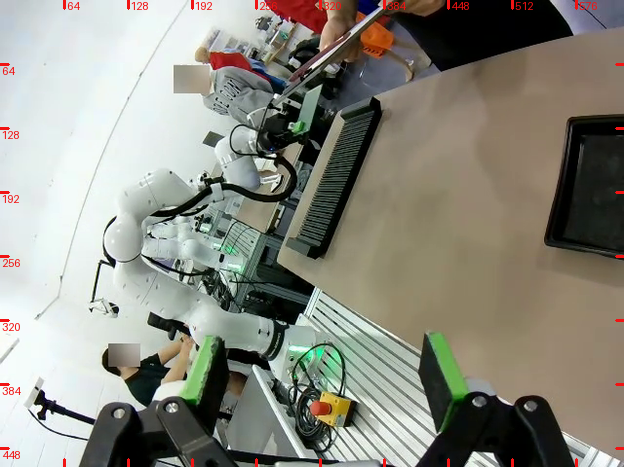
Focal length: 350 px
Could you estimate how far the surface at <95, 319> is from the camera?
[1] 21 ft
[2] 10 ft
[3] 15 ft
3
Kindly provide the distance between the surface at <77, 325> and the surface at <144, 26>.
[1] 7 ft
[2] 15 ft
2
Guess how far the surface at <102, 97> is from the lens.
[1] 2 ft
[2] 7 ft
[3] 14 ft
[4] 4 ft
3
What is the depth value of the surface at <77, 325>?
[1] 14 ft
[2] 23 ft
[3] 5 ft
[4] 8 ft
1
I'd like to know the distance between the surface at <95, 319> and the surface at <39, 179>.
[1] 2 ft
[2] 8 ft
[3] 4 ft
2
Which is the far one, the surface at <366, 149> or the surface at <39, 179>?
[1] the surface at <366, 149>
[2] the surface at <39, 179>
2
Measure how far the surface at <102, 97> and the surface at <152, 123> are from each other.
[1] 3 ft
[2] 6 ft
1
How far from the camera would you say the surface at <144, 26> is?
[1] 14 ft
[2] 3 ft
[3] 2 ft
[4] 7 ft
1
